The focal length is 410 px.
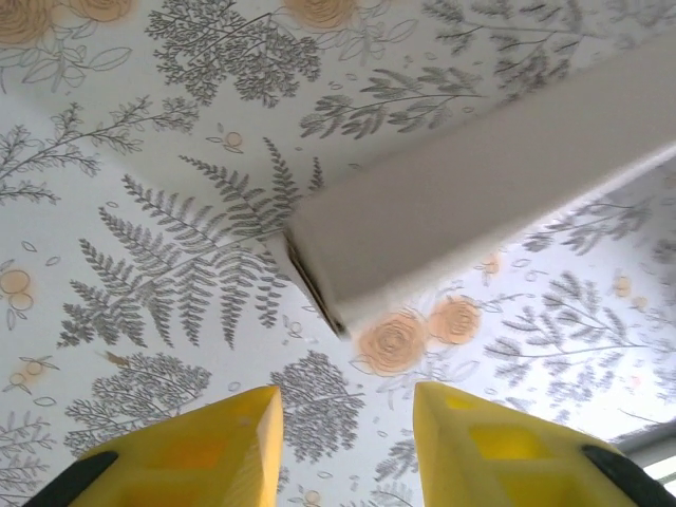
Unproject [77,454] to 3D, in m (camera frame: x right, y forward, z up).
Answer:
(-0.134, 0.207, -0.102)

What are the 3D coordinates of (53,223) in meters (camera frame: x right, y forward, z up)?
(-0.140, 0.197, 0.015)

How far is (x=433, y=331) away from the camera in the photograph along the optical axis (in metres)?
0.243

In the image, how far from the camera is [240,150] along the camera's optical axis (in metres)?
0.213

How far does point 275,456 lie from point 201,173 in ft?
0.529

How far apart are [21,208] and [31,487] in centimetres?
13.8

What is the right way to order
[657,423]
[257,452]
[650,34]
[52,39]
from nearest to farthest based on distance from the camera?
1. [257,452]
2. [52,39]
3. [650,34]
4. [657,423]

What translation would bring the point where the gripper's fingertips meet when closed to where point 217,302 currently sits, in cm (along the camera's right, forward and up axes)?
(-6.7, 12.2, 0.9)

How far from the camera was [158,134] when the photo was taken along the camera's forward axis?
0.205 meters

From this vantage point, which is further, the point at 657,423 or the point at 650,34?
the point at 657,423

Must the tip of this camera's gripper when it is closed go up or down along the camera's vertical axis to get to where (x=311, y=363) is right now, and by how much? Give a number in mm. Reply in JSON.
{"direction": "down", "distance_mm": 27}

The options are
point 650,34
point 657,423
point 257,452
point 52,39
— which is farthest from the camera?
point 657,423

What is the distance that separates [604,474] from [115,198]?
0.216 meters

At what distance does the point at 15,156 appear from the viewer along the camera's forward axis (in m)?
0.192

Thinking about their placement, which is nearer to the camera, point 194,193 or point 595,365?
point 194,193

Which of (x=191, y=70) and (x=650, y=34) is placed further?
(x=650, y=34)

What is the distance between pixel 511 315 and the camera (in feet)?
0.830

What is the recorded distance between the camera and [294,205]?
0.725ft

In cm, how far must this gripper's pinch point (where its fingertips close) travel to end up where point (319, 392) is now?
14.5

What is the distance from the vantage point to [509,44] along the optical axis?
0.789 ft

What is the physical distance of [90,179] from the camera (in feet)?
0.655

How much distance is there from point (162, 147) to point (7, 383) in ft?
0.451

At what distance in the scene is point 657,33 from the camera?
0.261m

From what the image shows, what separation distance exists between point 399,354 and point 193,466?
17.8 centimetres

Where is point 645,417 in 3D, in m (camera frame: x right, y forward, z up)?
(0.210, 0.281, -0.113)

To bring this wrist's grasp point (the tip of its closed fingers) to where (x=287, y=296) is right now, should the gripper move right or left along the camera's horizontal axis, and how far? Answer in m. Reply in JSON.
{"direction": "left", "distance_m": 0.031}

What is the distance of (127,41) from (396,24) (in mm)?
140
